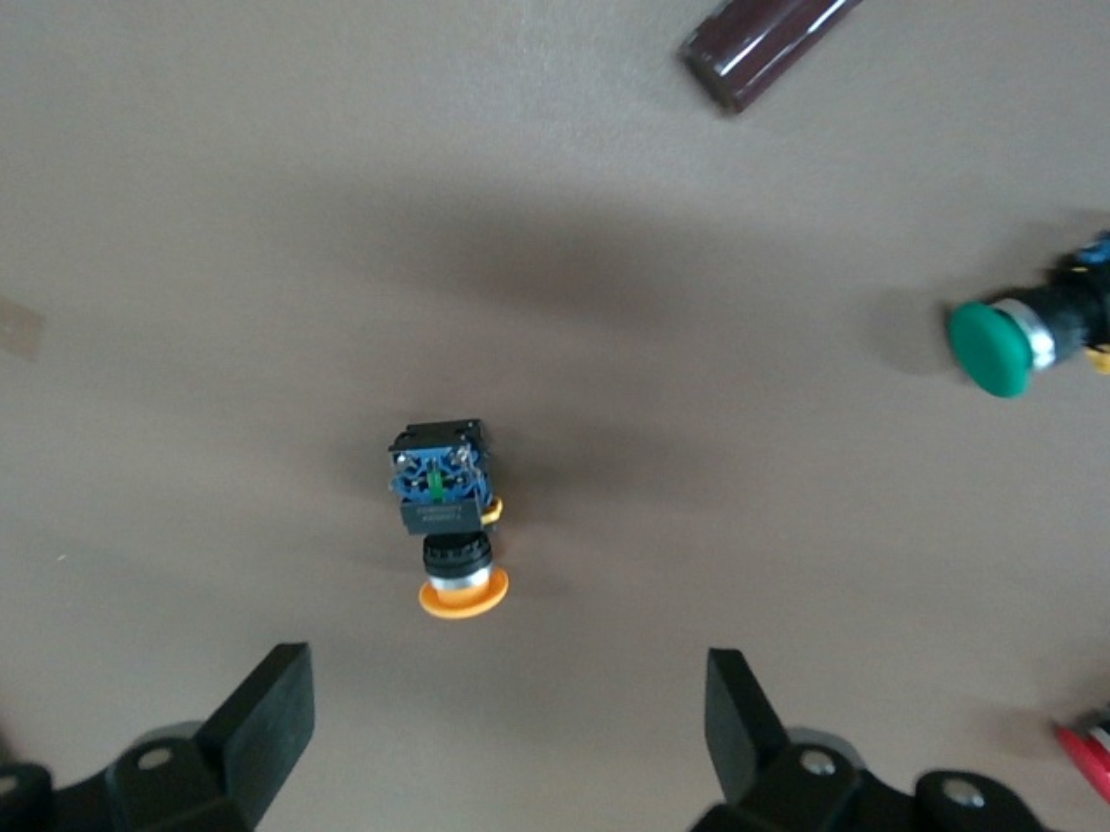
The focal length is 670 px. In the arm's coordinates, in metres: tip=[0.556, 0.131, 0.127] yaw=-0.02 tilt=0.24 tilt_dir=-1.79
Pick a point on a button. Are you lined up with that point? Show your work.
Button: pixel (448, 520)
Spot straight below the gripper: (545, 450)
Error right in the image ≈ -0.038 m
Error up in the image ≈ -0.019 m
Image right, in the arm's axes = (cos(yaw), sin(yaw)) = (cos(-0.02), sin(-0.02)) = (1.000, -0.020)
Image up, in the arm's axes = (-sin(yaw), cos(yaw)) = (0.020, 1.000)
Move = error right × image right + error up × image up = -0.038 × (1.000, -0.020) + (-0.019) × (0.020, 1.000) = (-0.038, -0.018) m
Target = tip + move = (0.556, 0.131) + (-0.038, -0.018) = (0.518, 0.113) m
Length of the move = √((-0.038)² + (-0.018)²) = 0.042 m
Lined up (within 0.02 m)? 0.042 ≥ 0.02, so no
